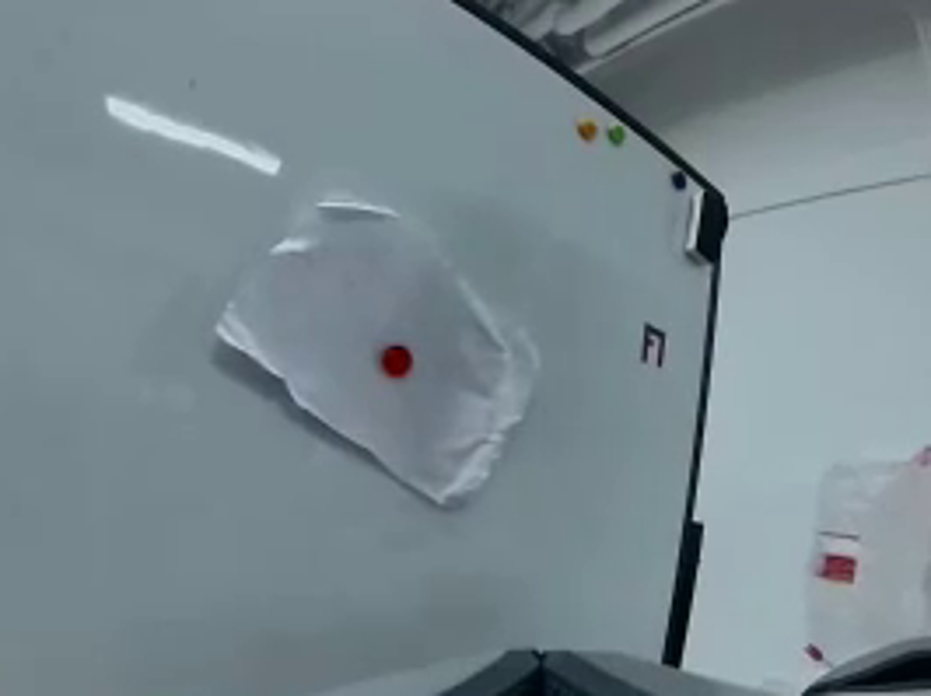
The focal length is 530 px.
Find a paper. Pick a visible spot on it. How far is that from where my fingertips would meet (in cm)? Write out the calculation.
Where the fingertips would meet: at (573, 642), depth ~ 11.0 cm
Paper: at (446, 417), depth ~ 53.3 cm
Ahead = object depth - fingertip depth = 53.3 - 11.0 = 42.3 cm
Right of the fingertips ~ -10.1 cm
Down from the fingertips ~ -3.5 cm
Straight-line distance = sqrt(ahead**2 + right**2 + down**2) = sqrt(42.3**2 + (-10.1)**2 + (-3.5)**2) = 43.6 cm
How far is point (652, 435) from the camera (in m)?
0.753
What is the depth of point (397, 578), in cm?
50.2
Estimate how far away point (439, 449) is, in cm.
52.6
